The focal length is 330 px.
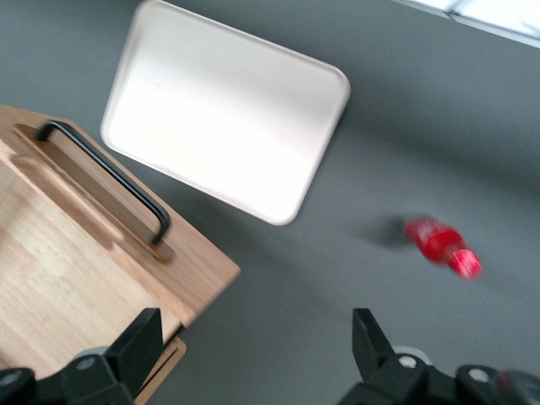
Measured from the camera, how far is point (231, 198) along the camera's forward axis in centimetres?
56.0

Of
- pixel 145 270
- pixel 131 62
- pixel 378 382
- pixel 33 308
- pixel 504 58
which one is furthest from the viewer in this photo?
pixel 131 62

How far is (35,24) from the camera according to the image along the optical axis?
582mm

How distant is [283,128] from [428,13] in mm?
274

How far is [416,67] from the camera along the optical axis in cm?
49.1

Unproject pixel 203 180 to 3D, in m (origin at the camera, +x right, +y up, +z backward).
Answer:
(-0.121, 0.040, -0.564)

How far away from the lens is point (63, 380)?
0.304ft

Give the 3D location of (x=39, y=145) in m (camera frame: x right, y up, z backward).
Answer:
(-0.228, 0.056, -0.313)

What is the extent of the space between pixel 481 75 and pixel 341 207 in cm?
28.5

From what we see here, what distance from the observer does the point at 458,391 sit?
89mm

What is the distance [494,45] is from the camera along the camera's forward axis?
0.472 m

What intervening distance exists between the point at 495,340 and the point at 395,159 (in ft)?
1.100

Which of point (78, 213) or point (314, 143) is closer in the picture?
point (78, 213)

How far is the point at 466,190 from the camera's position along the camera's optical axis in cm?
50.0

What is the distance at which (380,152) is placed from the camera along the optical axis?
0.514m

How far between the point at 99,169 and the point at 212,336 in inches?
15.47

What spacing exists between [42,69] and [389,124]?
0.622 metres

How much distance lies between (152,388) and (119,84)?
509mm

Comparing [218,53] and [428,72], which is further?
[218,53]

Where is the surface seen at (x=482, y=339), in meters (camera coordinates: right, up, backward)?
(0.338, -0.222, -0.522)

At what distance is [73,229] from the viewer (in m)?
0.385

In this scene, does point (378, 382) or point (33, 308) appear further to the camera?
point (33, 308)

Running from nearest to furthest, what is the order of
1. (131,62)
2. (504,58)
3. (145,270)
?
(145,270) → (504,58) → (131,62)
